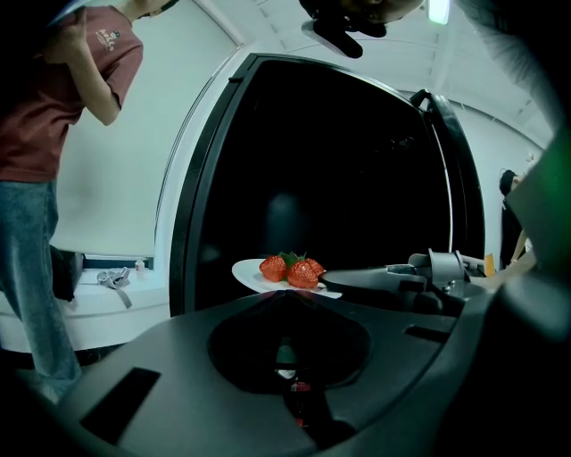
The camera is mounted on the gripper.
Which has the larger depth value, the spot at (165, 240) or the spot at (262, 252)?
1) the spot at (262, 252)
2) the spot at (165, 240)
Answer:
2) the spot at (165, 240)
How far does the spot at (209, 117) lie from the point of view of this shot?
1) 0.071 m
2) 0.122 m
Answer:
2) 0.122 m
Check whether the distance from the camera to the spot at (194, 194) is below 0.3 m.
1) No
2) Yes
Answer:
2) Yes
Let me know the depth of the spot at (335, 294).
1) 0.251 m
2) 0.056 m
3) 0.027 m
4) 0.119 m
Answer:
4) 0.119 m
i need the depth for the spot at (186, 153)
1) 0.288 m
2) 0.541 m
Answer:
2) 0.541 m
